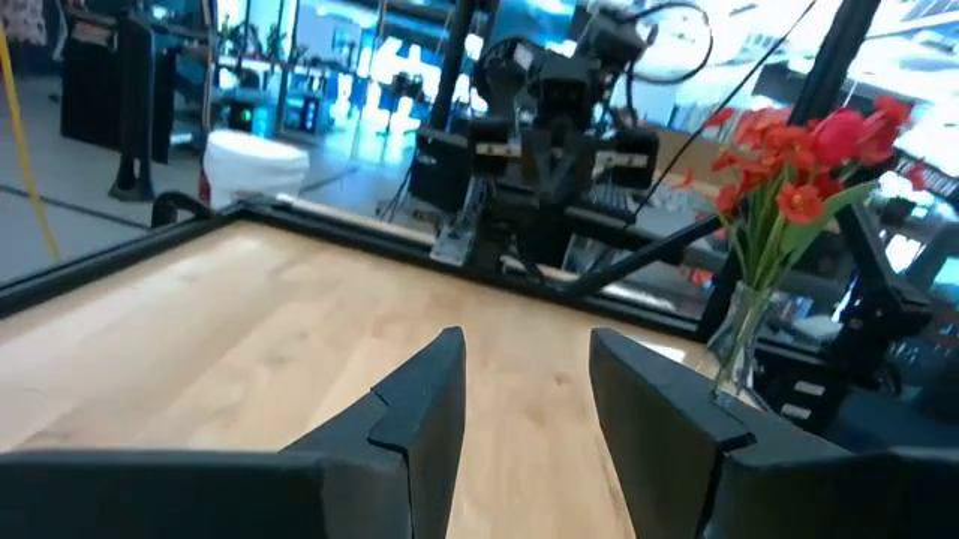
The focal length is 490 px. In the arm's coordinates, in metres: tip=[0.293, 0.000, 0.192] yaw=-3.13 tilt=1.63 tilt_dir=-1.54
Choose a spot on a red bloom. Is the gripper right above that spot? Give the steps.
Red bloom: at (797, 199)
Where the gripper would land: below the picture
Gap right in the picture ≈ 0.237 m
Gap up in the picture ≈ 0.295 m
Picture right, in the arm's axes = (cos(yaw), sin(yaw)) = (cos(-3.13), sin(-3.13)) = (-1.000, -0.012)
Picture up, in the arm's axes = (-sin(yaw), cos(yaw)) = (0.012, -1.000)
Move = gap right · picture right + gap up · picture up = 0.237 · (-1.000, -0.012) + 0.295 · (0.012, -1.000) = (-0.233, -0.298) m
New position = tip + move = (0.293, 0.000) + (-0.233, -0.298) = (0.060, -0.298) m
Distance to move = √((-0.233)² + (-0.298)²) = 0.378 m
Lined up (within 0.02 m)? 0.378 ≥ 0.02, so no
